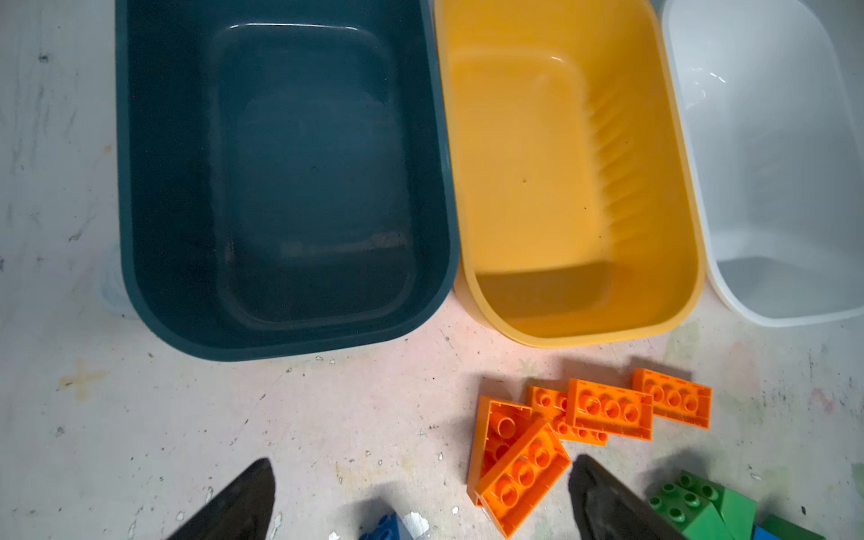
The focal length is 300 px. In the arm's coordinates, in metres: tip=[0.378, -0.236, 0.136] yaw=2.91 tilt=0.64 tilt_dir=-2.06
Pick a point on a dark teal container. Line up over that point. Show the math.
Dark teal container: pixel (289, 237)
Spot straight below the gripper: (385, 396)
Offset right in the picture ≈ -0.070 m
Offset up in the picture ≈ 0.105 m
Picture right, in the arm's axes = (cos(yaw), sin(yaw)) = (cos(2.91), sin(2.91)) = (-0.973, 0.230)
Picture up, in the arm's axes = (-sin(yaw), cos(yaw)) = (-0.230, -0.973)
Move = offset right × picture right + offset up × picture up = -0.070 × (-0.973, 0.230) + 0.105 × (-0.230, -0.973) = (0.044, -0.118) m
Target = tip + move = (0.378, -0.236) + (0.044, -0.118) = (0.422, -0.354) m
Length of the move = √(0.044² + (-0.118)²) = 0.126 m
Lined up to begin with (within 0.02 m)? 0.126 ≥ 0.02, so no
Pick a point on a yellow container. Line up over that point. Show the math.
Yellow container: pixel (583, 254)
Spot straight below the gripper: (385, 396)
Offset right in the picture ≈ 0.163 m
Offset up in the picture ≈ 0.103 m
Picture right, in the arm's axes = (cos(yaw), sin(yaw)) = (cos(2.91), sin(2.91)) = (-0.973, 0.230)
Picture up, in the arm's axes = (-sin(yaw), cos(yaw)) = (-0.230, -0.973)
Move = offset right × picture right + offset up × picture up = 0.163 × (-0.973, 0.230) + 0.103 × (-0.230, -0.973) = (-0.182, -0.063) m
Target = tip + move = (0.378, -0.236) + (-0.182, -0.063) = (0.196, -0.299) m
Length of the move = √((-0.182)² + (-0.063)²) = 0.193 m
Lined up to begin with (within 0.02 m)? 0.193 ≥ 0.02, so no
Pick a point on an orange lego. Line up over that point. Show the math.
Orange lego: pixel (682, 398)
Spot straight below the gripper: (385, 396)
Offset right in the picture ≈ 0.243 m
Offset up in the picture ≈ -0.007 m
Picture right, in the arm's axes = (cos(yaw), sin(yaw)) = (cos(2.91), sin(2.91)) = (-0.973, 0.230)
Picture up, in the arm's axes = (-sin(yaw), cos(yaw)) = (-0.230, -0.973)
Move = offset right × picture right + offset up × picture up = 0.243 × (-0.973, 0.230) + (-0.007) × (-0.230, -0.973) = (-0.235, 0.063) m
Target = tip + move = (0.378, -0.236) + (-0.235, 0.063) = (0.143, -0.173) m
Length of the move = √((-0.235)² + 0.063²) = 0.243 m
Lined up to begin with (within 0.02 m)? 0.243 ≥ 0.02, so no
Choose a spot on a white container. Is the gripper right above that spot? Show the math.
White container: pixel (769, 92)
Spot straight below the gripper: (385, 396)
Offset right in the picture ≈ 0.321 m
Offset up in the picture ≈ 0.233 m
Picture right, in the arm's axes = (cos(yaw), sin(yaw)) = (cos(2.91), sin(2.91)) = (-0.973, 0.230)
Picture up, in the arm's axes = (-sin(yaw), cos(yaw)) = (-0.230, -0.973)
Move = offset right × picture right + offset up × picture up = 0.321 × (-0.973, 0.230) + 0.233 × (-0.230, -0.973) = (-0.366, -0.153) m
Target = tip + move = (0.378, -0.236) + (-0.366, -0.153) = (0.012, -0.389) m
Length of the move = √((-0.366)² + (-0.153)²) = 0.397 m
Lined up (within 0.02 m)? 0.397 ≥ 0.02, so no
